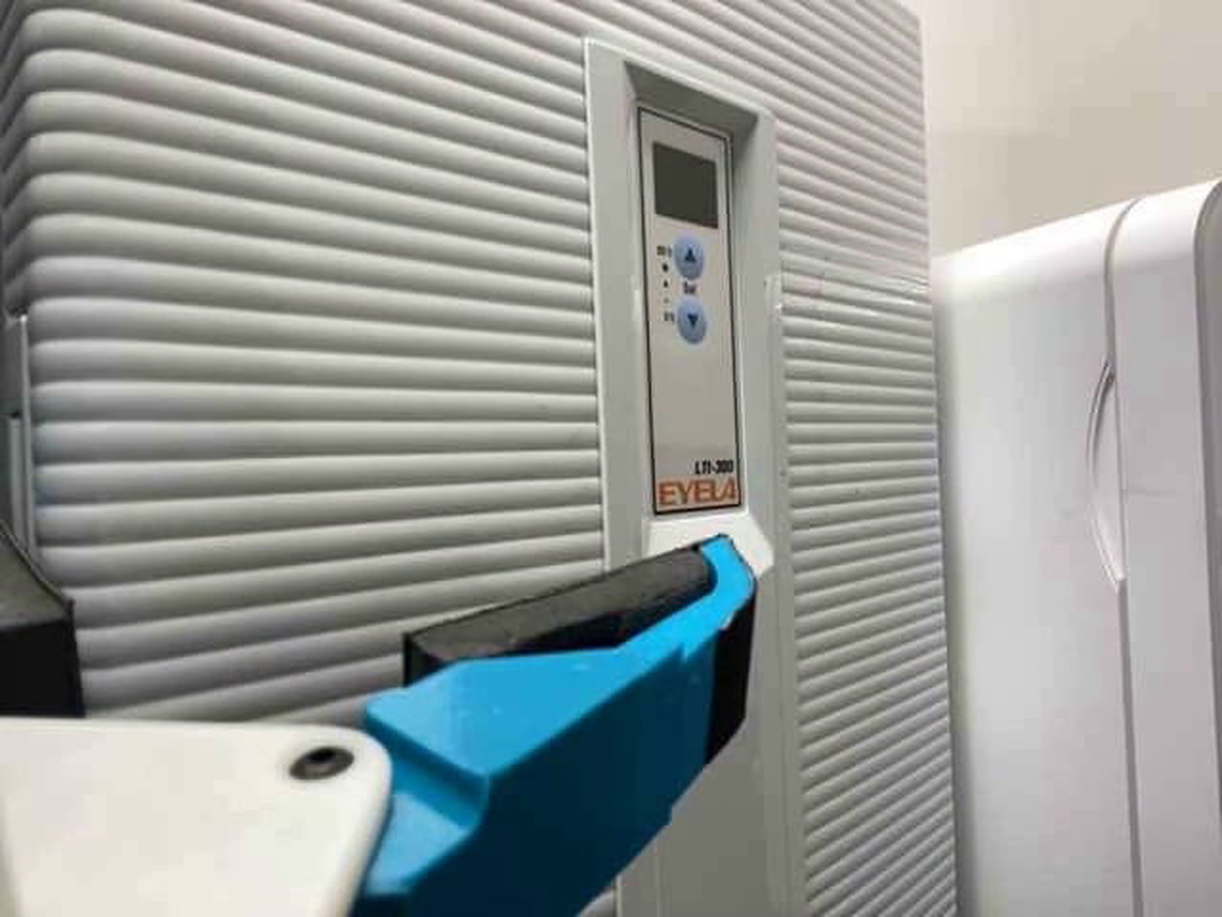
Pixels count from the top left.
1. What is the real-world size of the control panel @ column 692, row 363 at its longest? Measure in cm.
11.1
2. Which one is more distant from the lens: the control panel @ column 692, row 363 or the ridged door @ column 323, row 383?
control panel
